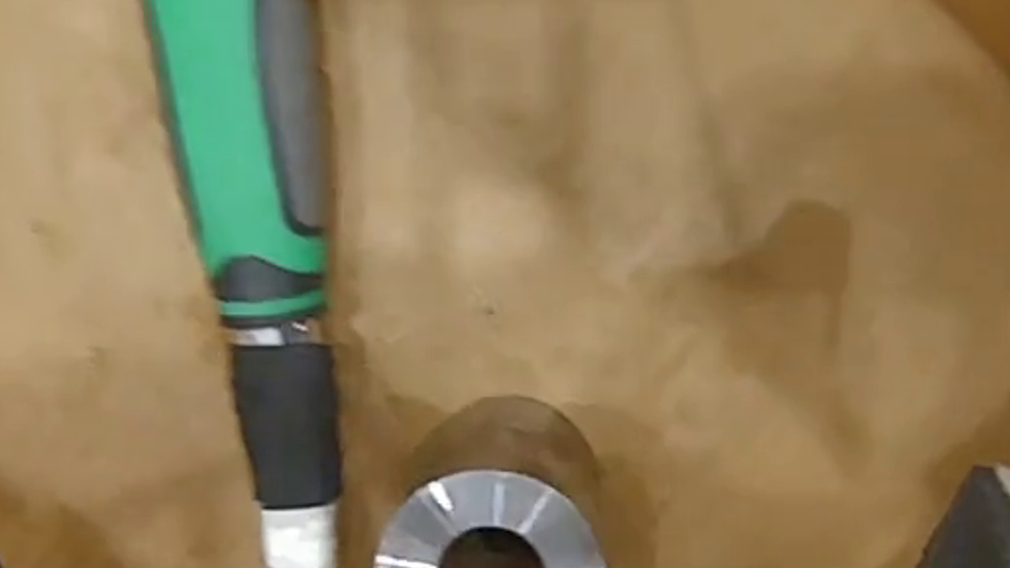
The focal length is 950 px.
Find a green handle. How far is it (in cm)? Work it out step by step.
Location: (230, 26)
Opposite edges: (159, 79), (316, 49)
Apparent size = sqrt((316 - 159)^2 + (79 - 49)^2) = 160 px
Actual size: about 2.7 cm
Depth = focal length * actual size / apparent size = 950 * 2.7 / 160 = 16.0 cm
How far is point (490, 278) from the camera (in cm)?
19.6
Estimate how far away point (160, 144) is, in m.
0.190
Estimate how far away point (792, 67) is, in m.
0.178
